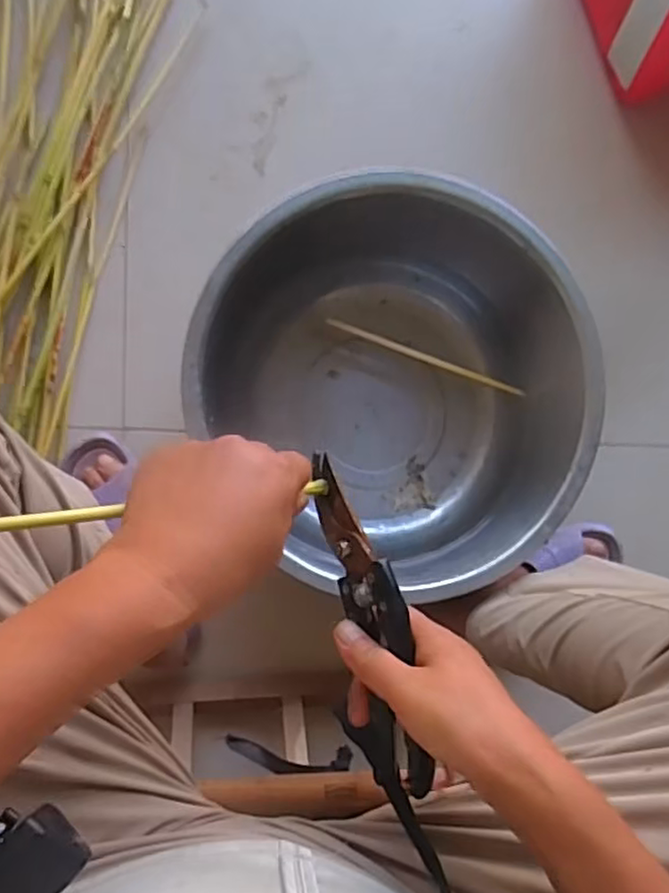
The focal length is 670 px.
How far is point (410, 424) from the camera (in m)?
0.60
